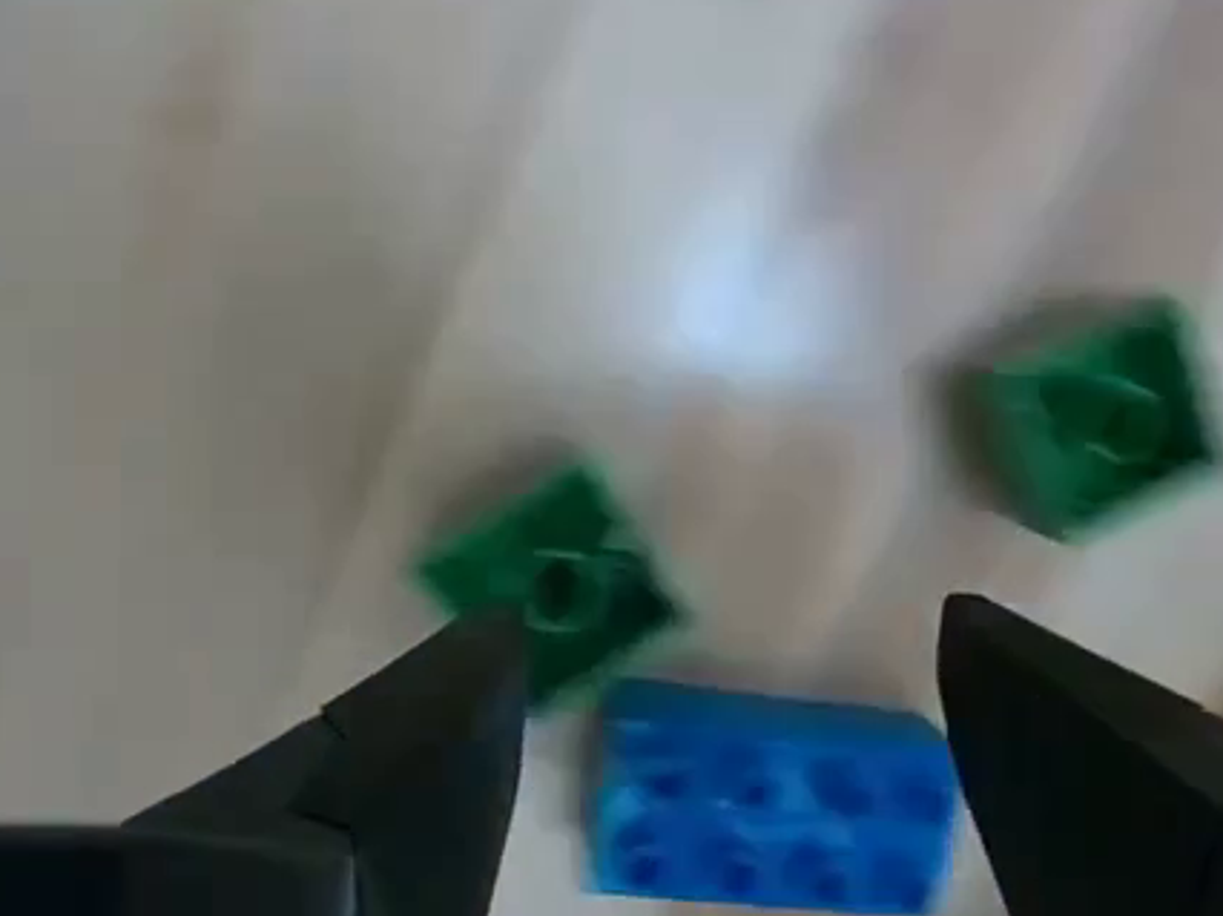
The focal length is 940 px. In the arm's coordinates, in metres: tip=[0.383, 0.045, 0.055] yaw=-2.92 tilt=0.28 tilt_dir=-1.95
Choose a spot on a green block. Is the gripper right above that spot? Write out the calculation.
Green block: pixel (555, 581)
Going straight down, the gripper lands at: (664, 566)
Gap right in the image ≈ -0.018 m
Gap up in the image ≈ -0.002 m
Image right, in the arm's axes = (cos(yaw), sin(yaw)) = (cos(-2.92), sin(-2.92)) = (-0.976, -0.220)
Image up, in the arm's axes = (-sin(yaw), cos(yaw)) = (0.220, -0.976)
Move = gap right × image right + gap up × image up = -0.018 × (-0.976, -0.220) + (-0.002) × (0.220, -0.976) = (0.017, 0.006) m
Target = tip + move = (0.383, 0.045) + (0.017, 0.006) = (0.400, 0.051) m
Length of the move = √(0.017² + 0.006²) = 0.018 m
Lined up (within 0.02 m)? 0.018 < 0.02, so yes
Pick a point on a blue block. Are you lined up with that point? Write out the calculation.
Blue block: pixel (770, 793)
Going straight down, the gripper lands at: (664, 566)
Gap right in the image ≈ 0.018 m
Gap up in the image ≈ -0.040 m
Image right, in the arm's axes = (cos(yaw), sin(yaw)) = (cos(-2.92), sin(-2.92)) = (-0.976, -0.220)
Image up, in the arm's axes = (-sin(yaw), cos(yaw)) = (0.220, -0.976)
Move = gap right × image right + gap up × image up = 0.018 × (-0.976, -0.220) + (-0.040) × (0.220, -0.976) = (-0.026, 0.035) m
Target = tip + move = (0.383, 0.045) + (-0.026, 0.035) = (0.357, 0.080) m
Length of the move = √((-0.026)² + 0.035²) = 0.044 m
Lined up (within 0.02 m)? 0.044 ≥ 0.02, so no
